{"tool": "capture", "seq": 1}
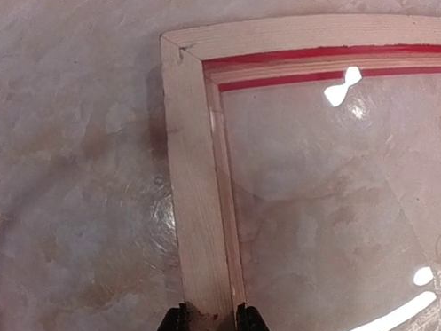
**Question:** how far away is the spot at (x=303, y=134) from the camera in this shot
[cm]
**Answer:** 12.2 centimeters

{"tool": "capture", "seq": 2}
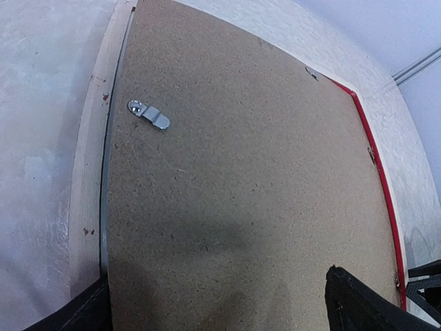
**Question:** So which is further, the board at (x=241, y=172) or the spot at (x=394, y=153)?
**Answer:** the spot at (x=394, y=153)

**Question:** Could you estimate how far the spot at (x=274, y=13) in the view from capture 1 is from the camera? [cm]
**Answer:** 13.2 centimeters

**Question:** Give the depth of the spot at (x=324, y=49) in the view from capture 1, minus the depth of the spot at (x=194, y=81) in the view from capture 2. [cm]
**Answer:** -3.9 centimeters

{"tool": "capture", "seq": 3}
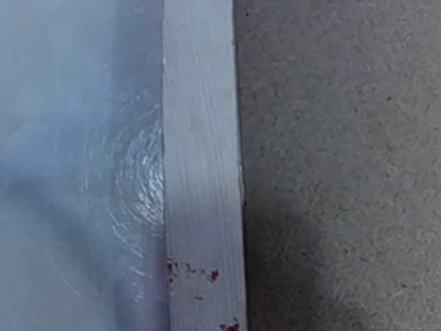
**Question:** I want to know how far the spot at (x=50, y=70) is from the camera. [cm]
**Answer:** 11.7 centimeters

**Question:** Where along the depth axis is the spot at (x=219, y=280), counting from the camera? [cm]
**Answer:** 9.3 centimeters

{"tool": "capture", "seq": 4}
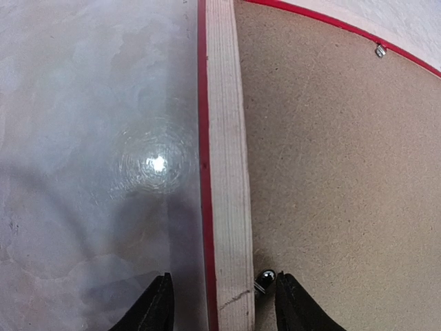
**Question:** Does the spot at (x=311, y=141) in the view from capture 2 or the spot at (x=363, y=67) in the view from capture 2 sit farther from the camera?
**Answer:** the spot at (x=363, y=67) in the view from capture 2

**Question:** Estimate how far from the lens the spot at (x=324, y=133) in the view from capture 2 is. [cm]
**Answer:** 22.1 centimeters

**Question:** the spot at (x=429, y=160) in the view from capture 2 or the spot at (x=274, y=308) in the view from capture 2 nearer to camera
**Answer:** the spot at (x=274, y=308) in the view from capture 2

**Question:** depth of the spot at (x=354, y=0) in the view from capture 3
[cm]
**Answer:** 11.2 centimeters

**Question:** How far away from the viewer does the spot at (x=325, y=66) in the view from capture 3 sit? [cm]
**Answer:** 11.1 centimeters

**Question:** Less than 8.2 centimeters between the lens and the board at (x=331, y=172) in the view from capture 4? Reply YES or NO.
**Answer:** NO

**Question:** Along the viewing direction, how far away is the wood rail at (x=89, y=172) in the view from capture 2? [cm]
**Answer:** 12.4 centimeters

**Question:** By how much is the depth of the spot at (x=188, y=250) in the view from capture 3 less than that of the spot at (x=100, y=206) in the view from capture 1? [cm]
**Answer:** 2.7 centimeters

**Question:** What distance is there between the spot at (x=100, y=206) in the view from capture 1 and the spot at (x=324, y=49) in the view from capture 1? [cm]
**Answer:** 11.2 centimeters

